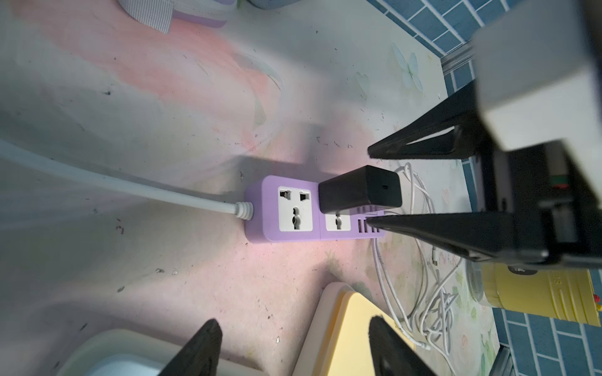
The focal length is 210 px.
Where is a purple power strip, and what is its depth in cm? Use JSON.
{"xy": [262, 229], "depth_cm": 15.2}
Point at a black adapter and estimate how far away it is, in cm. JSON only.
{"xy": [362, 191], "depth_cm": 15.2}
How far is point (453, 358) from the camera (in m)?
0.367
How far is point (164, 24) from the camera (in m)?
0.149
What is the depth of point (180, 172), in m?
0.150
